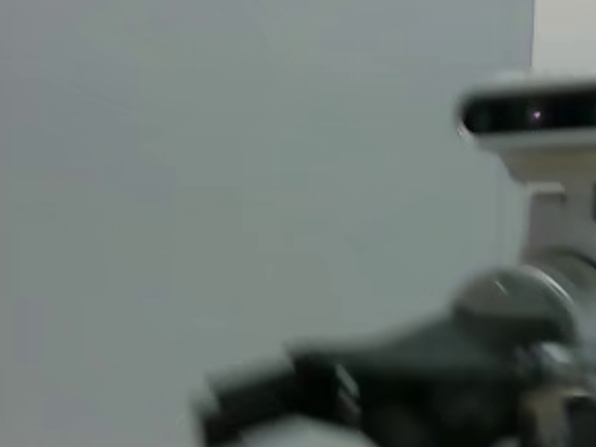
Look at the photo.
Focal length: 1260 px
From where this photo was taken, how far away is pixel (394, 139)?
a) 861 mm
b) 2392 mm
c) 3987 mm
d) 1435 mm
a)

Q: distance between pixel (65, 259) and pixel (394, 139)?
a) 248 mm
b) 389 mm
a)

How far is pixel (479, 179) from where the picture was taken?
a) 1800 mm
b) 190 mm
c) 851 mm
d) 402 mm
c)

